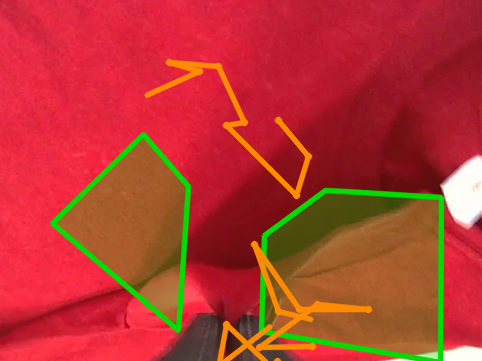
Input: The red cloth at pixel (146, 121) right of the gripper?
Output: No
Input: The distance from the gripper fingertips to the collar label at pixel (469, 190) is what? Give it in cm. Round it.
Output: 16 cm
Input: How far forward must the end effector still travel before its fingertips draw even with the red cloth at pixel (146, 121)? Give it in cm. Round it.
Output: 15 cm
